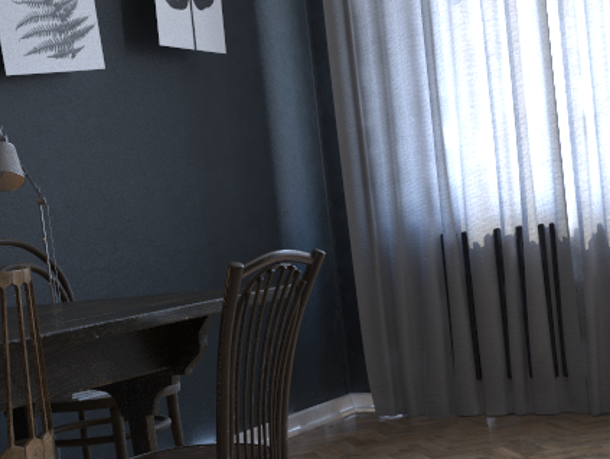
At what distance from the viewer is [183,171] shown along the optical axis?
15.6ft

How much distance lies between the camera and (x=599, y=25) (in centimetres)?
474

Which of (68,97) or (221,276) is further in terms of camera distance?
(221,276)

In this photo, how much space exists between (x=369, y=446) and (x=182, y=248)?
3.31ft

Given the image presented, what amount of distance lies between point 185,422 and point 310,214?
1249 mm

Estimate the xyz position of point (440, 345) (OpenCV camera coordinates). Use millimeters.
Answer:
(550, 471, 5173)

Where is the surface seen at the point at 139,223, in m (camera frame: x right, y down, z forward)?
(-0.58, -0.02, 4.51)

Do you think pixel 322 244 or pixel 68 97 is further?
pixel 322 244

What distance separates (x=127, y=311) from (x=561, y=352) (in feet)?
8.74

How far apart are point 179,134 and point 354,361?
1.43 metres

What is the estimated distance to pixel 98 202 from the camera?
434 centimetres

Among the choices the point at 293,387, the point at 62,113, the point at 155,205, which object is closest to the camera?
the point at 62,113

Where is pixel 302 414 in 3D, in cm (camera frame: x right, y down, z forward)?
(-1, 76, 524)

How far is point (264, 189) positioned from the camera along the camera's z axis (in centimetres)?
521

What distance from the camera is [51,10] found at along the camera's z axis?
4097 millimetres

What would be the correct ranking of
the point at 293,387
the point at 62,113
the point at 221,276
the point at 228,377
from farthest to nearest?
the point at 293,387, the point at 221,276, the point at 62,113, the point at 228,377

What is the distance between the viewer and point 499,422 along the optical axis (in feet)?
16.2

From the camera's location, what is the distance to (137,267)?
4476 millimetres

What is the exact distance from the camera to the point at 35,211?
4.07m

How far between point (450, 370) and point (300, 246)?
82 cm

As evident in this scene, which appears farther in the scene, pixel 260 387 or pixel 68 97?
pixel 68 97

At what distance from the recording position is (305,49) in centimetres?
558

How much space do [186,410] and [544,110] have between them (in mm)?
1761
